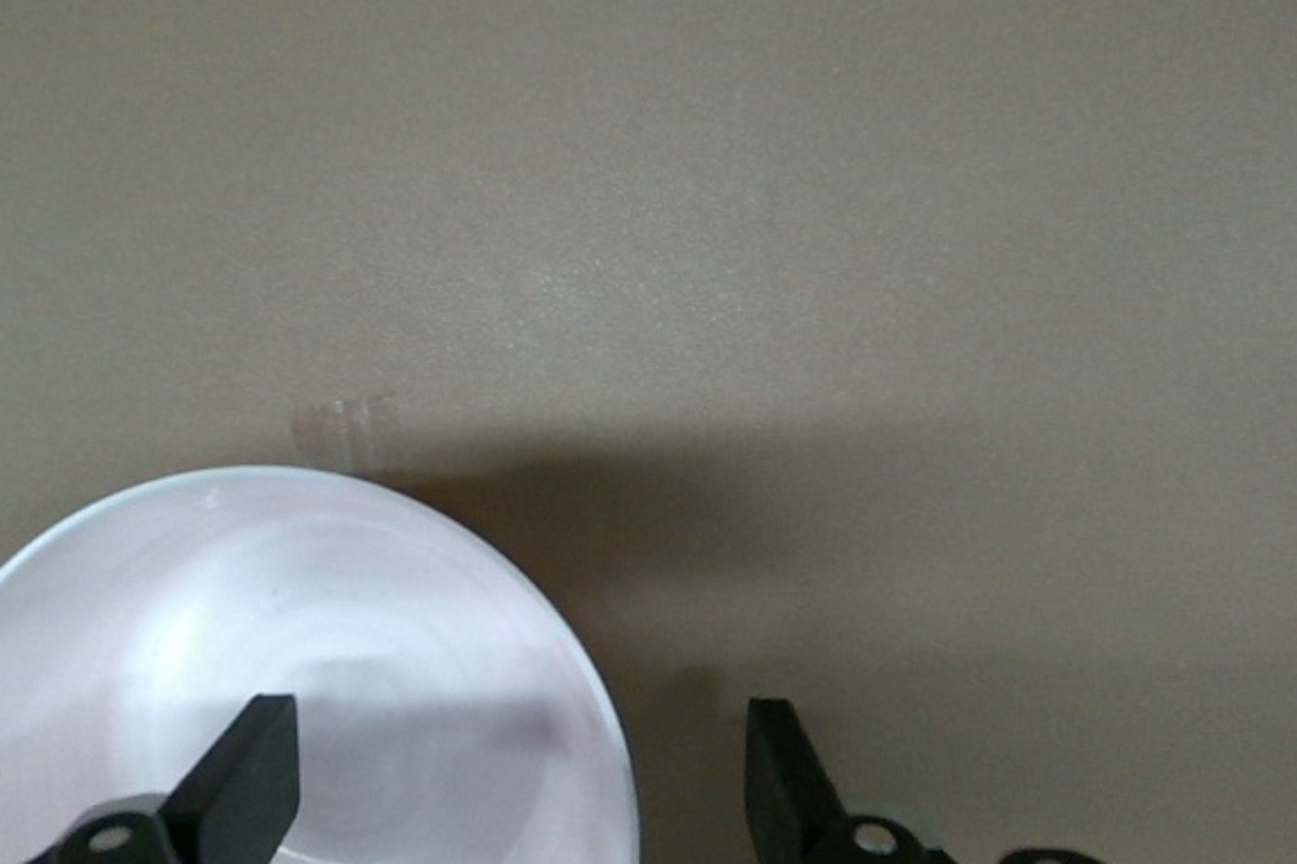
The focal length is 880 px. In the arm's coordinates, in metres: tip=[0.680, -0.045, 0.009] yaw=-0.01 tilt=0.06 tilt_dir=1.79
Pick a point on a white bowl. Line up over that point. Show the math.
White bowl: at (468, 801)
Spot straight below the gripper: (528, 699)
Error right in the image ≈ -0.013 m
Error up in the image ≈ -0.021 m
Image right, in the arm's axes = (cos(yaw), sin(yaw)) = (cos(-0.01), sin(-0.01)) = (1.000, -0.010)
Image up, in the arm's axes = (-sin(yaw), cos(yaw)) = (0.010, 1.000)
Move = error right × image right + error up × image up = -0.013 × (1.000, -0.010) + (-0.021) × (0.010, 1.000) = (-0.013, -0.021) m
Goal = tip + move = (0.680, -0.045) + (-0.013, -0.021) = (0.667, -0.066) m
Distance to move = √((-0.013)² + (-0.021)²) = 0.025 m
Lined up to begin with (within 0.02 m)? 0.025 ≥ 0.02, so no
